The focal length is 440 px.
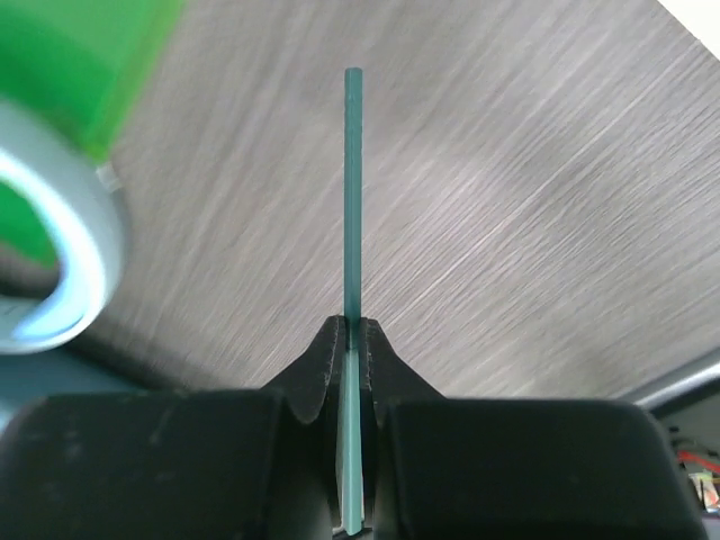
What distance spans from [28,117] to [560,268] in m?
0.30

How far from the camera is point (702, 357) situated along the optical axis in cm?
27.2

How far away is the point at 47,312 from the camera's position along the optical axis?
0.964 feet

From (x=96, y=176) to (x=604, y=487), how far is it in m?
0.27

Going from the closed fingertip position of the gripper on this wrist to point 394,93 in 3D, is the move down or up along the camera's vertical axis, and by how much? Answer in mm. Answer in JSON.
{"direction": "up", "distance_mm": 101}

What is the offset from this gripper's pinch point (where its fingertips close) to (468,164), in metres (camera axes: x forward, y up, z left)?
(0.074, 0.071, -0.057)

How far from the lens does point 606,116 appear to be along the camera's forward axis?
0.650 ft

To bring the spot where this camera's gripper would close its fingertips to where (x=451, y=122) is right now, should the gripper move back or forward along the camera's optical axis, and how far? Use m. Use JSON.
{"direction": "forward", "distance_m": 0.063}

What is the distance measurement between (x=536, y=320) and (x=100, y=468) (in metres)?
0.28

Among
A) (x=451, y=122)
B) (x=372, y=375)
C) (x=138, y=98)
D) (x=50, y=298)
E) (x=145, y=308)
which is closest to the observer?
(x=372, y=375)

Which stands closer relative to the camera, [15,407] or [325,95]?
[325,95]

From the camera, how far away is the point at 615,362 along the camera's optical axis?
0.29 metres

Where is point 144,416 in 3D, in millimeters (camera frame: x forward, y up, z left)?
(33, -11, 17)

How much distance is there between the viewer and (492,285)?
0.875 ft

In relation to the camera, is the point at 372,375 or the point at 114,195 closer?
the point at 372,375

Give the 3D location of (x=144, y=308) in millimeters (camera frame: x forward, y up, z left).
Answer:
(339, -30, 168)

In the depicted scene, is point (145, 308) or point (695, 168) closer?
point (695, 168)

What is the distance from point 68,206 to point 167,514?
237 mm

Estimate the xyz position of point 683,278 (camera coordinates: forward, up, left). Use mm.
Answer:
(241, -5, -178)

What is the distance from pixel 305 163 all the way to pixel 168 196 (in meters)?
0.09

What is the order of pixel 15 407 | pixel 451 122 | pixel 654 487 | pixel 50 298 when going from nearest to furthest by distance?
1. pixel 654 487
2. pixel 451 122
3. pixel 15 407
4. pixel 50 298

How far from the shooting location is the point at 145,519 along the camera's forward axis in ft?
0.09

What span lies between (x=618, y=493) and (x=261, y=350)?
33.2cm

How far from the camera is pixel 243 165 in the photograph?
0.25 metres

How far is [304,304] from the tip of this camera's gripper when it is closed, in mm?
160

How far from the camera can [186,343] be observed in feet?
1.17

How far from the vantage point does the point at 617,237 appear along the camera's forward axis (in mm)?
233
